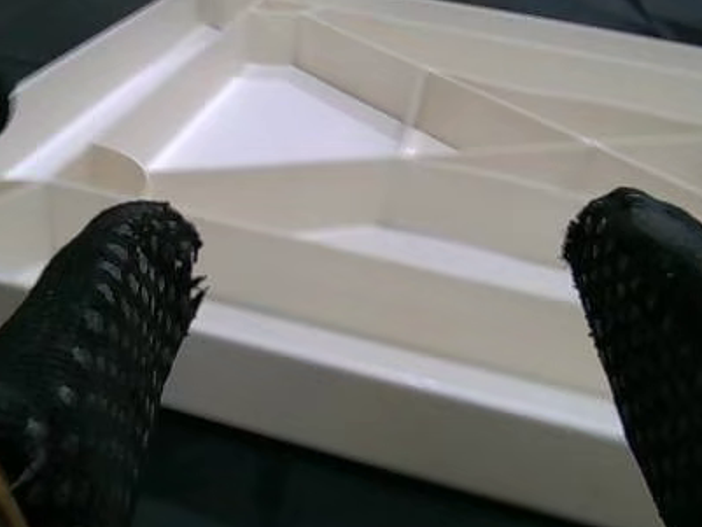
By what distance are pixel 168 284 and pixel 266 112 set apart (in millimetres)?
242

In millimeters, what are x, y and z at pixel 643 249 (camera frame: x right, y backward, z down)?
(34, -84, -2)

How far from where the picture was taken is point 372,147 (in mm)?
302

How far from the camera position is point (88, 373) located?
0.066 metres

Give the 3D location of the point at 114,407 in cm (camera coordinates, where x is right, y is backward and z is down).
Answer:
(-2.3, -7.0, 1.4)

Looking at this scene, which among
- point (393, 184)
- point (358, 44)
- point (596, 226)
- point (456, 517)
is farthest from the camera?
point (358, 44)

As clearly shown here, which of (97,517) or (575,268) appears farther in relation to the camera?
(575,268)

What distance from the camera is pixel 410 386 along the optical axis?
0.159 m

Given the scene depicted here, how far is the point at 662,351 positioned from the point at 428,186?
6.27 inches

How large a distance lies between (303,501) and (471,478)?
0.040 metres

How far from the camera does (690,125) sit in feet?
0.977

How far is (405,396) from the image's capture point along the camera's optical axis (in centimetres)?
16.1

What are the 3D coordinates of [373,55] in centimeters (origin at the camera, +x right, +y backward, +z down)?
(1.1, -33.1, -9.9)

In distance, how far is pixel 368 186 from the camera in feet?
0.791

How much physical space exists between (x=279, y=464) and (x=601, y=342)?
0.340 ft

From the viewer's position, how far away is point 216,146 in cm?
28.9

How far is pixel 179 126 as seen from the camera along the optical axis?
0.294 m

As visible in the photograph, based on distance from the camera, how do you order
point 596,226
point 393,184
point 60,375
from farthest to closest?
point 393,184
point 596,226
point 60,375

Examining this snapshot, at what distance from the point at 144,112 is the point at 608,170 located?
176mm

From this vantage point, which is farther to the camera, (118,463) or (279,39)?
(279,39)

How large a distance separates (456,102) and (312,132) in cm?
6.4

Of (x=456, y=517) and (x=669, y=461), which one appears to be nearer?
(x=669, y=461)

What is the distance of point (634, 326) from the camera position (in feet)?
0.276
